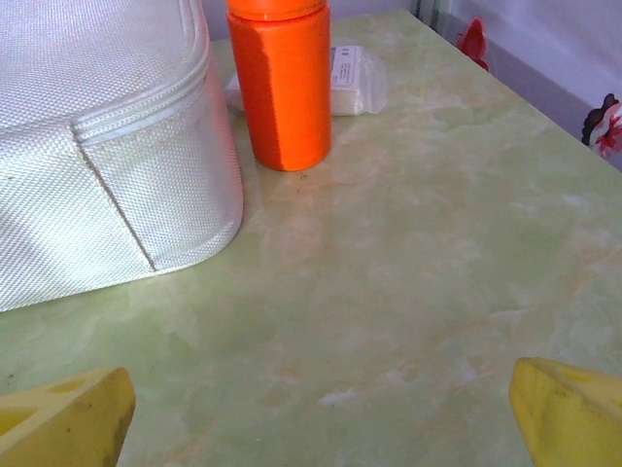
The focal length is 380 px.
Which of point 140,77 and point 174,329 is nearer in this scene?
point 140,77

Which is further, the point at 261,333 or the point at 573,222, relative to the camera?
the point at 573,222

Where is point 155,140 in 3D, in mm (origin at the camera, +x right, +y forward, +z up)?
(-60, 143, 35)

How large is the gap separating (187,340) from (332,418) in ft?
0.237

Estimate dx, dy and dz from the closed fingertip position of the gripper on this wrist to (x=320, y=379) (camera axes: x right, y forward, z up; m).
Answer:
(0.001, 0.063, -0.024)

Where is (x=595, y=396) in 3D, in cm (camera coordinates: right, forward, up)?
(5.3, 7.1, -3.1)

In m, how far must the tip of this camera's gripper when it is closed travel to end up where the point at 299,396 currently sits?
0.066

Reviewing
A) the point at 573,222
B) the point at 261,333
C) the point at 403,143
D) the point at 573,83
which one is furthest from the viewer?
the point at 573,83

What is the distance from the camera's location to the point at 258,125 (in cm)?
22.1

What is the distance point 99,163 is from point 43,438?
101 mm

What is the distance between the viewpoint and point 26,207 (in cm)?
14.1

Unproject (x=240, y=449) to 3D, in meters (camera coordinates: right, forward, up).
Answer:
(-0.027, 0.140, -0.080)

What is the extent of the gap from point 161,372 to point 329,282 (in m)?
0.085

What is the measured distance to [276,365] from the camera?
0.160 m

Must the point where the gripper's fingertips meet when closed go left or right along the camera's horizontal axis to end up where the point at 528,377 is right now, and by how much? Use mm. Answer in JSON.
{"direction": "right", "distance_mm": 48}

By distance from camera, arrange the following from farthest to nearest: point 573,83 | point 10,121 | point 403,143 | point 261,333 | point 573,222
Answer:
point 573,83, point 403,143, point 573,222, point 261,333, point 10,121

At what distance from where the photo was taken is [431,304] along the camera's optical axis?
0.176 metres

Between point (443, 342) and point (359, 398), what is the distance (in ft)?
0.146

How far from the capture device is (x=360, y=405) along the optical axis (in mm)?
148

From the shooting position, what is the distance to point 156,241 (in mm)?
175

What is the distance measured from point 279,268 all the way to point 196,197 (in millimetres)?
54

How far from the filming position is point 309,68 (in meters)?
0.193

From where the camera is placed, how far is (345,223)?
211 mm

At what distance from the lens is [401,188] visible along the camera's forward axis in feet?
0.746

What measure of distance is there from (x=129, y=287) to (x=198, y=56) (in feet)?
0.374

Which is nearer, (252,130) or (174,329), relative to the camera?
(174,329)

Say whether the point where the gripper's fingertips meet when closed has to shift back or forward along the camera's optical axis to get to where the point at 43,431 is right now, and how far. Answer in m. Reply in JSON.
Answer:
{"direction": "back", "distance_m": 0.027}
